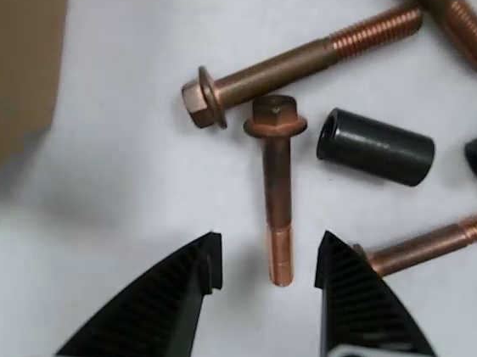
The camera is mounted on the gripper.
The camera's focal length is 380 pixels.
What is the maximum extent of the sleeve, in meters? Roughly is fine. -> 0.04 m
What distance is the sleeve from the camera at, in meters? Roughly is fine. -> 0.12 m
